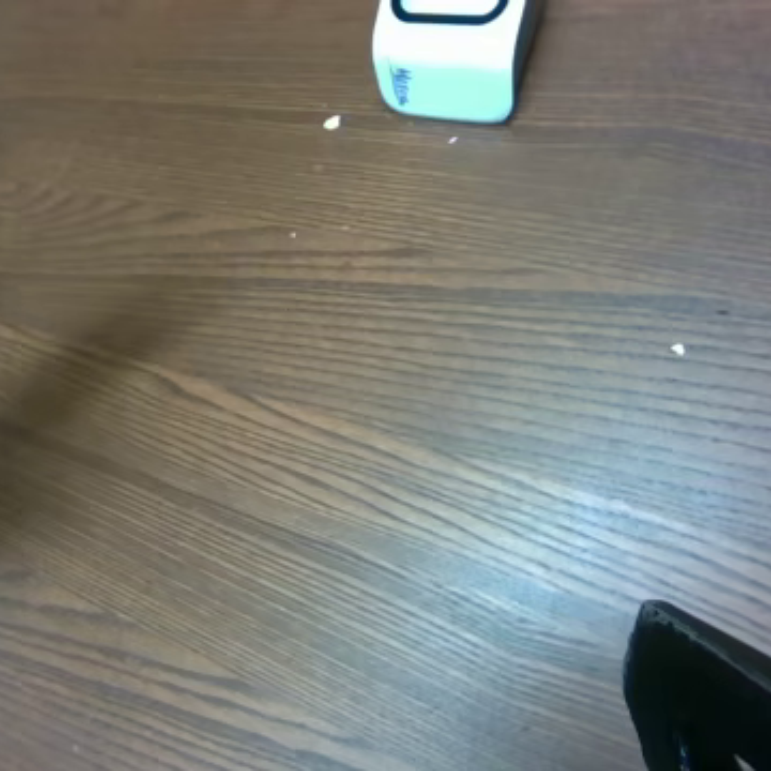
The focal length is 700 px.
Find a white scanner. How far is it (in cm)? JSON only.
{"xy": [450, 43], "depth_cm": 40.7}
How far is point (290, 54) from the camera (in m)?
0.532
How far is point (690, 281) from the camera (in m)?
0.377
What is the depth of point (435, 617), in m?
0.376
